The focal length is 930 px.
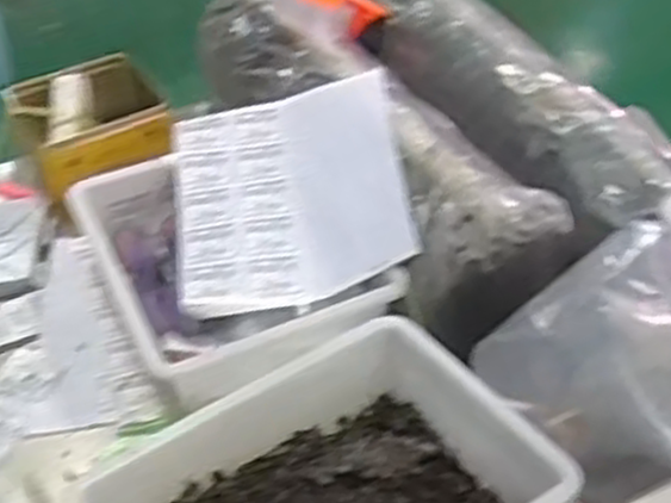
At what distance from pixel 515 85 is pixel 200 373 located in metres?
0.571

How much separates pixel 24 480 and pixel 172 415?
0.526ft

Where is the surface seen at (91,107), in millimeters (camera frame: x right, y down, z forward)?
(-347, -203, 1385)

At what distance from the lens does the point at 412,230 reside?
101.3 cm

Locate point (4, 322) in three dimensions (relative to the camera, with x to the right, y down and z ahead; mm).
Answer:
(-390, 86, 1128)

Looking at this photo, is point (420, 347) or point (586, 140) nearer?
point (420, 347)

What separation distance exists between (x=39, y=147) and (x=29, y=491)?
1.744 feet

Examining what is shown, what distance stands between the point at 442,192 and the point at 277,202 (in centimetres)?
20.9

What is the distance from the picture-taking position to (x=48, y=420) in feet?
3.337

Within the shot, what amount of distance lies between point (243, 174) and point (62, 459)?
1.327 feet

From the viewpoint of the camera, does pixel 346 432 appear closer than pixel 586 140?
Yes

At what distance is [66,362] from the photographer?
3.560 ft

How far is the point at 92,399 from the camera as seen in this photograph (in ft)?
3.403

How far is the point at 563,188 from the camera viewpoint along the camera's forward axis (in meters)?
1.079

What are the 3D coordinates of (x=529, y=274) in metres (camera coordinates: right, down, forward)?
(0.206, 0.025, 0.972)

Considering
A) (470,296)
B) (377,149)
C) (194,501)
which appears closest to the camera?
(194,501)

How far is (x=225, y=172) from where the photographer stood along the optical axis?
117.4 cm

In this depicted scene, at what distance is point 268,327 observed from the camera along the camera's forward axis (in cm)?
98.7

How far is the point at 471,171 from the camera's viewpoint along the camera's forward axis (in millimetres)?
1029

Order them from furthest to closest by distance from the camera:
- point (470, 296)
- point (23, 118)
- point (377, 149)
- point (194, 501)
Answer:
point (23, 118) → point (377, 149) → point (470, 296) → point (194, 501)

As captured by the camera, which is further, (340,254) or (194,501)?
(340,254)

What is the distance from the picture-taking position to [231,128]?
121.6cm

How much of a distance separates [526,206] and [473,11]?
17.38 inches
